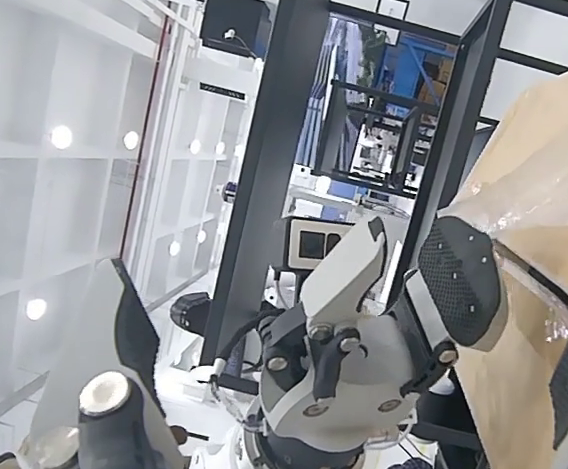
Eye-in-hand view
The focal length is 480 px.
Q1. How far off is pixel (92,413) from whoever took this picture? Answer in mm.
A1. Depth: 84 millimetres.

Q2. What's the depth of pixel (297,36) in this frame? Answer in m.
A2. Roughly 0.865 metres from the viewpoint.

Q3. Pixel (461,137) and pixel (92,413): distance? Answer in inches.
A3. The distance is about 30.3 inches.

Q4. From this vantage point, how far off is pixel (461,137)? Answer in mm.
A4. 762 millimetres or so.

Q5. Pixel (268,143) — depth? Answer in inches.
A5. I'd say 34.2 inches.

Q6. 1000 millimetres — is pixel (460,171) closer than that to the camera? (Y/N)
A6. Y

